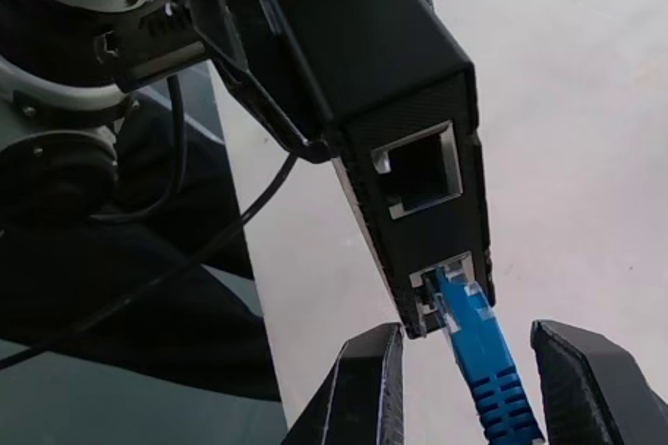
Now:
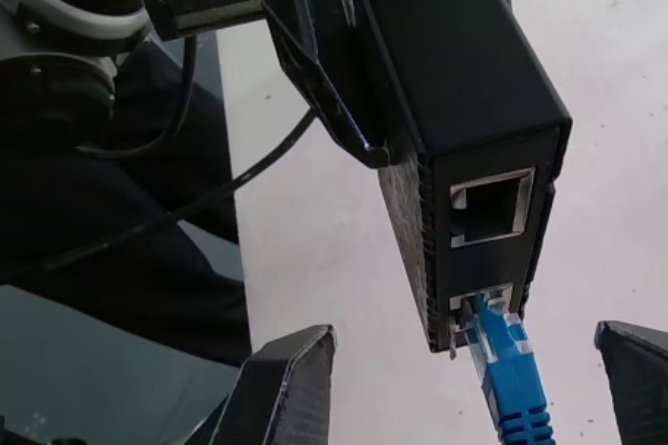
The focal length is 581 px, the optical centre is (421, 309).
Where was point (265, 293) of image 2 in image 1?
[283, 324]
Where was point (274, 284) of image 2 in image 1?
[290, 314]
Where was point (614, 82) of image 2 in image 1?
[589, 63]
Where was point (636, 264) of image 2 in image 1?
[633, 238]
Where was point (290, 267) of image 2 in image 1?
[302, 295]
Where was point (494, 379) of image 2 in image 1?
moved
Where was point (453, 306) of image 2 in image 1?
moved
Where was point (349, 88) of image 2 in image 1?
moved
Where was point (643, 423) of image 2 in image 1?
on the gripper
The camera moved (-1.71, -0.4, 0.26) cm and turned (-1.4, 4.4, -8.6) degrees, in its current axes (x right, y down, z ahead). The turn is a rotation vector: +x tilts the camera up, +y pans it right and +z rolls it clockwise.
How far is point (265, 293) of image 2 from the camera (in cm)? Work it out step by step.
Match in image 1: (283, 324)
Lens distortion: small
Corrected for the turn = (283, 324) rotated by (1.4, -4.4, 8.6) degrees = (235, 285)
Parallax in x = 235 − 265 = -30 px
Pixels from centre = 235 − 421 = -186 px
Depth = (focal length × move right − pixels from centre × move ahead) / parallax = (581 × (-1.71) − (-186) × 0.26) / (-30) = (-993.51 − (-48.36)) / (-30) = -945.15 / (-30) = 31.5 cm
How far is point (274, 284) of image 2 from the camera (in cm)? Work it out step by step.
Match in image 1: (290, 314)
Lens distortion: small
Corrected for the turn = (290, 314) rotated by (1.4, -4.4, 8.6) degrees = (244, 276)
Parallax in x = 244 − 274 = -30 px
Pixels from centre = 244 − 421 = -177 px
Depth = (focal length × move right − pixels from centre × move ahead) / parallax = (581 × (-1.71) − (-177) × 0.26) / (-30) = (-993.51 − (-46.02)) / (-30) = -947.49 / (-30) = 31.6 cm
